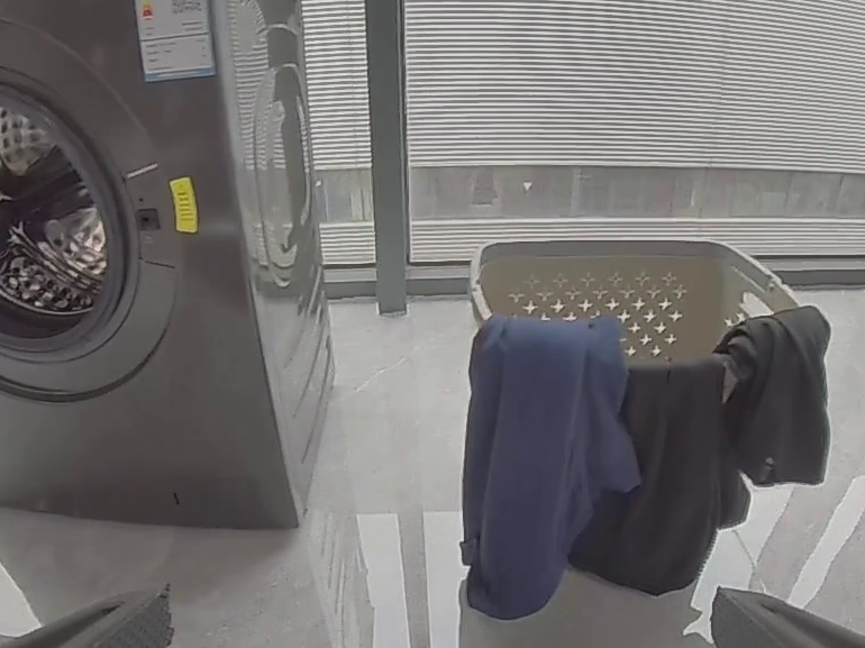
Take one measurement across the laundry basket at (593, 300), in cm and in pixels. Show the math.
True span ≈ 41.5 cm
Endpoints: (472, 300), (794, 300)
Span in the image = 794 − 472 = 322 px
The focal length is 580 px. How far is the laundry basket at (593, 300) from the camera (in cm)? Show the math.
Depth = focal length × true span / span in the image = 580 × 41.5 / 322 = 74.8 cm
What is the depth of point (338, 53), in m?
1.185
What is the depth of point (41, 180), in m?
0.826
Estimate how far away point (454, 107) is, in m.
1.281
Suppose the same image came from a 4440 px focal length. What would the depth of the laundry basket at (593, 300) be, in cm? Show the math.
Depth = focal length × true span / span in the image = 4440 × 41.5 / 322 = 572.2 cm
